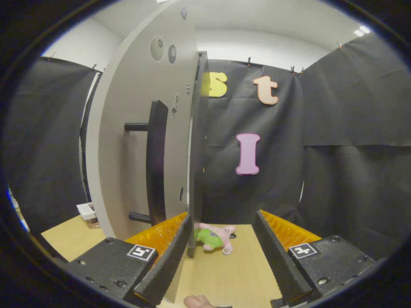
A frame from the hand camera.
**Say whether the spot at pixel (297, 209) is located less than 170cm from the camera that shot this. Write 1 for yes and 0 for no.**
1

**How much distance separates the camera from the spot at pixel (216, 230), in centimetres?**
64.5

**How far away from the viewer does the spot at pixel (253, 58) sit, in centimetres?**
101.2

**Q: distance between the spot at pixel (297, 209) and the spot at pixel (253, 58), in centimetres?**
151.8

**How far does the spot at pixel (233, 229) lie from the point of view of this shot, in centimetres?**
73.5

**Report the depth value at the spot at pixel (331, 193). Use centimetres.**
62.3

